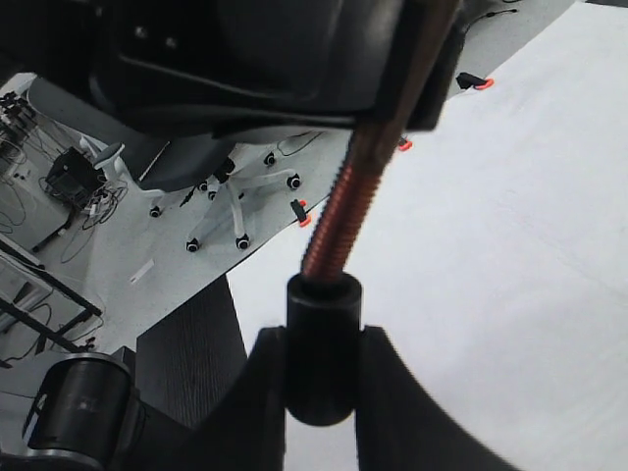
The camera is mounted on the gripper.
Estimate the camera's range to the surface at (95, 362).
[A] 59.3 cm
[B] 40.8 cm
B
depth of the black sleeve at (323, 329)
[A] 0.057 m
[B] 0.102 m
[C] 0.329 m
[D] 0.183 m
B
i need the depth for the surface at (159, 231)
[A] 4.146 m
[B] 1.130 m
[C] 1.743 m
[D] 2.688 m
D
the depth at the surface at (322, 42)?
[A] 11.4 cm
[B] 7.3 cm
B
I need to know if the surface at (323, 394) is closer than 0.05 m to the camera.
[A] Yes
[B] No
B
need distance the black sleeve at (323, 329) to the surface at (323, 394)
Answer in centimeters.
1.6 cm
